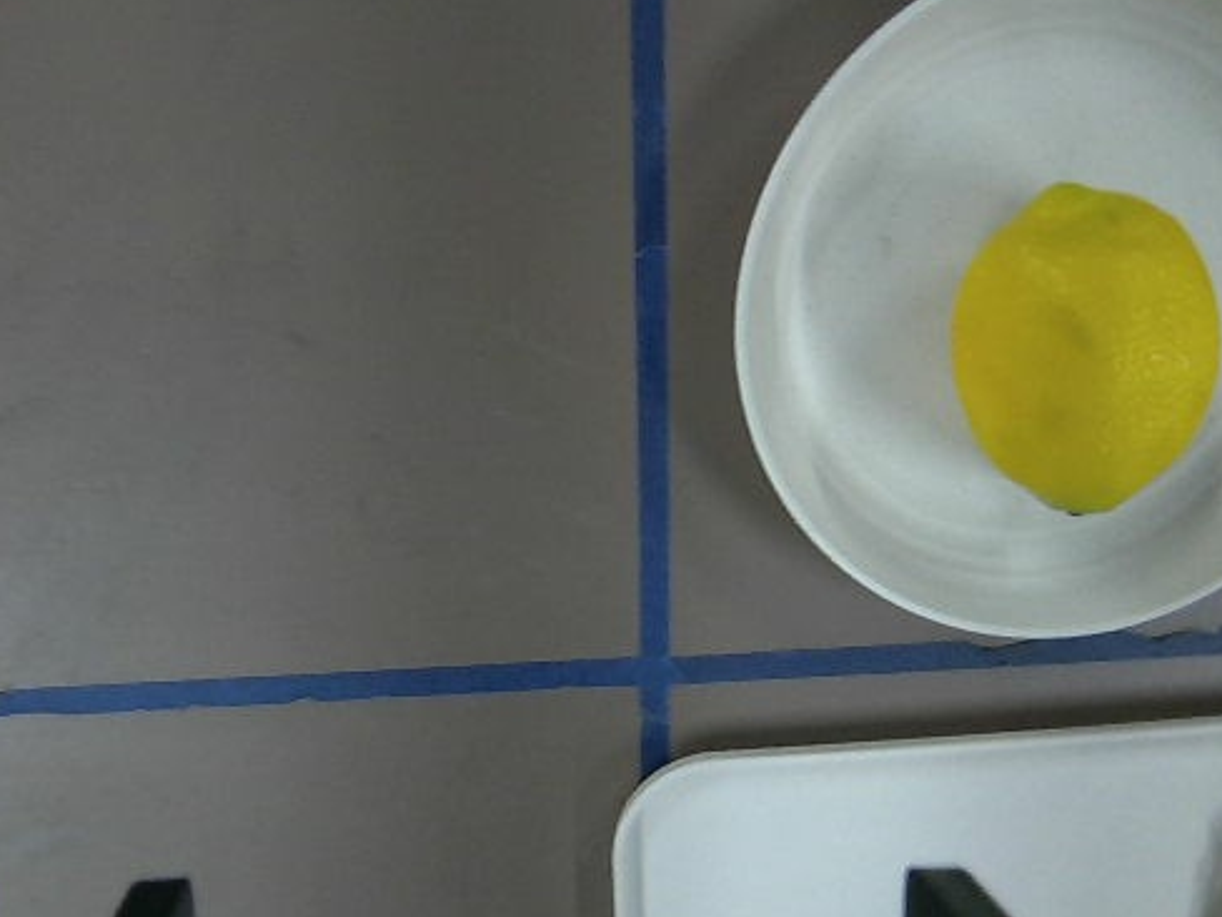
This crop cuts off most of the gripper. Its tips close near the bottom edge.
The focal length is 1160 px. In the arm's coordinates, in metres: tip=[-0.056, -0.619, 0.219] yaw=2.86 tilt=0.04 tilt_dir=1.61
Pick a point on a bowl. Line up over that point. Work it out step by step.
Bowl: at (1088, 61)
Where the gripper would land: (485, 559)
Error right in the picture ≈ 0.177 m
Error up in the picture ≈ 0.146 m
Picture right, in the arm's axes = (cos(yaw), sin(yaw)) = (cos(2.86), sin(2.86)) = (-0.961, 0.278)
Picture up, in the arm's axes = (-sin(yaw), cos(yaw)) = (-0.278, -0.961)
Move = error right · picture right + error up · picture up = 0.177 · (-0.961, 0.278) + 0.146 · (-0.278, -0.961) = (-0.211, -0.091) m
New position = tip + move = (-0.056, -0.619) + (-0.211, -0.091) = (-0.267, -0.710) m
Distance to move = √((-0.211)² + (-0.091)²) = 0.230 m
Already lined up (within 0.02 m)? 0.230 ≥ 0.02, so no
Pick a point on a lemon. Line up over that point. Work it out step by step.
Lemon: at (1088, 311)
Where the gripper would land: (485, 559)
Error right in the picture ≈ 0.151 m
Error up in the picture ≈ 0.075 m
Picture right, in the arm's axes = (cos(yaw), sin(yaw)) = (cos(2.86), sin(2.86)) = (-0.961, 0.278)
Picture up, in the arm's axes = (-sin(yaw), cos(yaw)) = (-0.278, -0.961)
Move = error right · picture right + error up · picture up = 0.151 · (-0.961, 0.278) + 0.075 · (-0.278, -0.961) = (-0.166, -0.030) m
New position = tip + move = (-0.056, -0.619) + (-0.166, -0.030) = (-0.222, -0.649) m
Distance to move = √((-0.166)² + (-0.030)²) = 0.169 m
Already lined up (within 0.02 m)? 0.169 ≥ 0.02, so no
